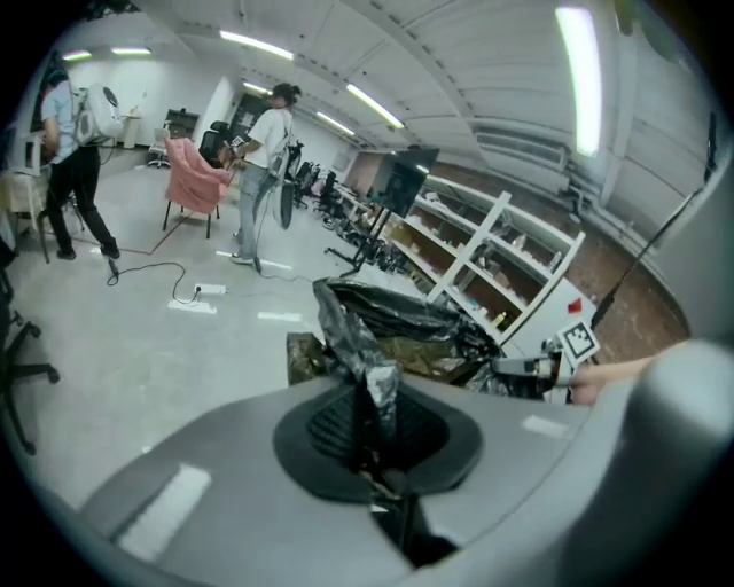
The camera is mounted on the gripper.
Looking at the spot at (516, 245) and the spot at (235, 212), what sits nearer the lens is the spot at (516, 245).
Measured from the camera, the spot at (262, 299) is 4.1 feet away.
The photo places the spot at (502, 250) at a depth of 6.7 feet.
Of the spot at (497, 171) and the spot at (287, 283), the one with the larger depth is the spot at (497, 171).
distance from the spot at (262, 299) to the spot at (235, 212) is roughly 6.2 feet
